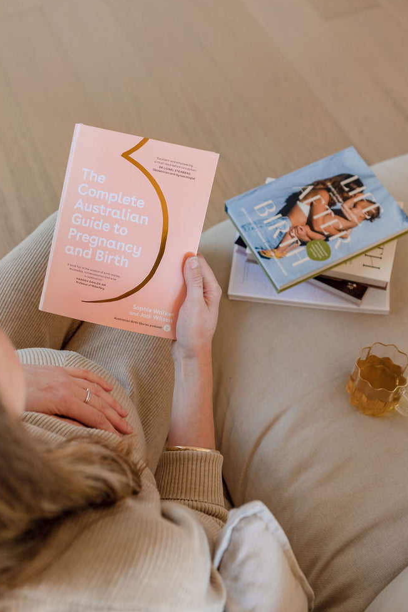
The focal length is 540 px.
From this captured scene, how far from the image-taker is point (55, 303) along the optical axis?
998 millimetres

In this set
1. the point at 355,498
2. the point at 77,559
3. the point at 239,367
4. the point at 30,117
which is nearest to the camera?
the point at 77,559

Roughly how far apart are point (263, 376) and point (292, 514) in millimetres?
261

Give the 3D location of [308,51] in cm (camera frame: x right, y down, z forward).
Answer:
(41, -99, 209)

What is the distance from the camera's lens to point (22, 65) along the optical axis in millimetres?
2057

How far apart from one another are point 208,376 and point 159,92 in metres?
1.38

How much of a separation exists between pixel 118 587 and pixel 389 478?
0.59 meters

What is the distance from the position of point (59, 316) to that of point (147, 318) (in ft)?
0.66

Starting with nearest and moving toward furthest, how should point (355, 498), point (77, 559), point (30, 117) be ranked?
point (77, 559) → point (355, 498) → point (30, 117)

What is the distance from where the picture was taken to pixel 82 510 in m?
0.56

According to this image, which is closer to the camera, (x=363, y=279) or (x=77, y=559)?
(x=77, y=559)

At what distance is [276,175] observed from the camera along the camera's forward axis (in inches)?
72.7

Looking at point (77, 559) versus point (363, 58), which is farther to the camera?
point (363, 58)

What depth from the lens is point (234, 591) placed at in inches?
25.2

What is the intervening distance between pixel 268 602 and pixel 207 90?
1.80 meters

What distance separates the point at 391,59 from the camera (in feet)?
6.82

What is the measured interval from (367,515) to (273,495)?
6.3 inches

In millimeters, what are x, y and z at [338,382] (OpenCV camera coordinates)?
(263, 149, 1070)

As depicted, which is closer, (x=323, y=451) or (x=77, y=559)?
(x=77, y=559)

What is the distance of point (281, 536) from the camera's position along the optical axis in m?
0.67

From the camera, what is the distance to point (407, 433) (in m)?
1.00

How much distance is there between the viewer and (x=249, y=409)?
1062 millimetres

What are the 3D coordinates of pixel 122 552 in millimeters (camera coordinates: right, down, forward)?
(-79, 239, 535)
